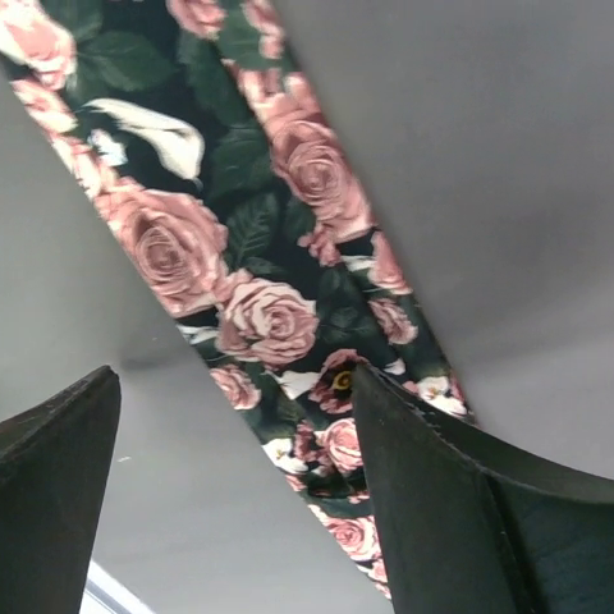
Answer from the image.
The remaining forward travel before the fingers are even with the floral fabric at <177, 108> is 23mm.
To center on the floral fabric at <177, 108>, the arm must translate left.
